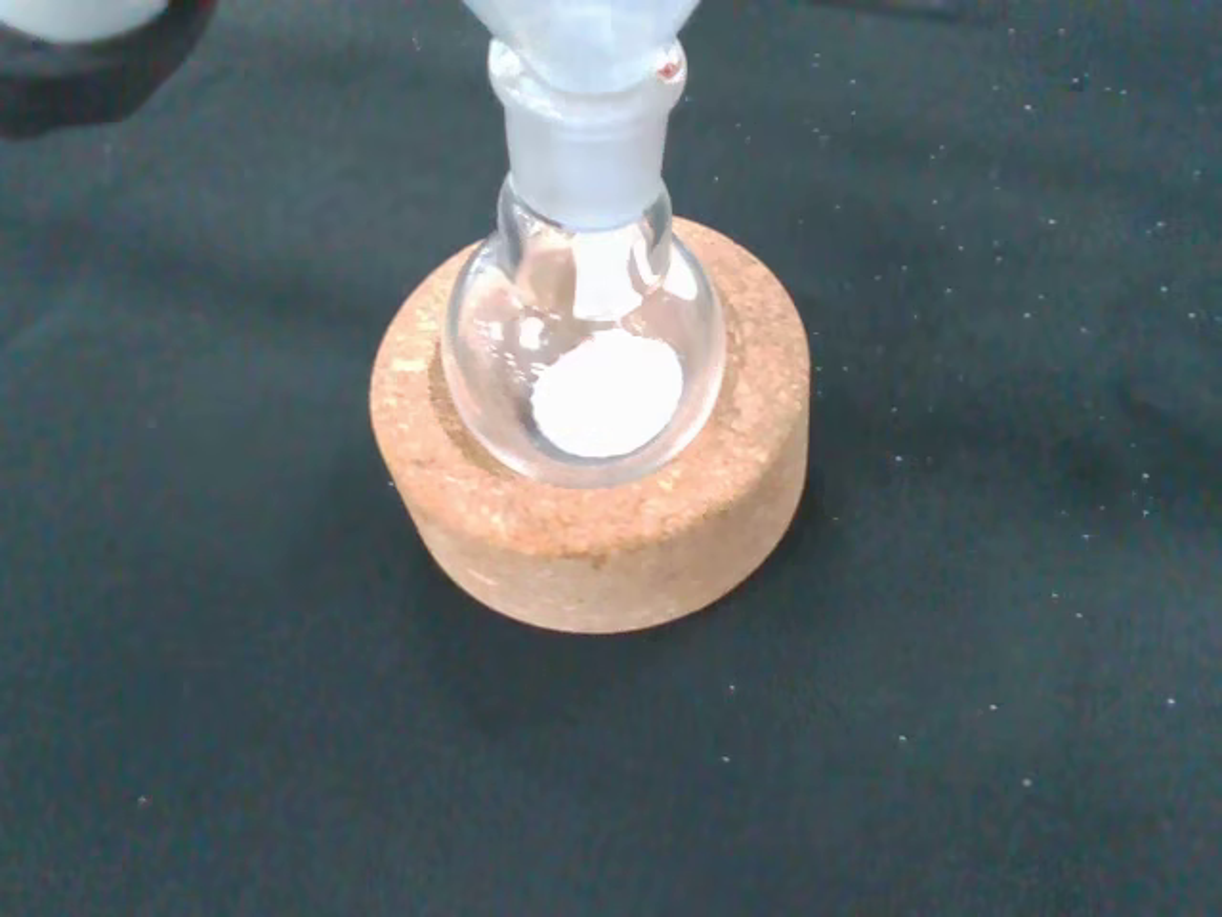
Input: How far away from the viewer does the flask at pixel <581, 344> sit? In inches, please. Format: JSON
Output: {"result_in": 7.3}
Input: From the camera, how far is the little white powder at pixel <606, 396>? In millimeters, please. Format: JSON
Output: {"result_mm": 190}
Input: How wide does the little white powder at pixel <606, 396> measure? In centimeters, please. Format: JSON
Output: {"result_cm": 2.5}
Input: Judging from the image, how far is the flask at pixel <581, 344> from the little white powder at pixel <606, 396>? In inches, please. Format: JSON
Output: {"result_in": 0.4}
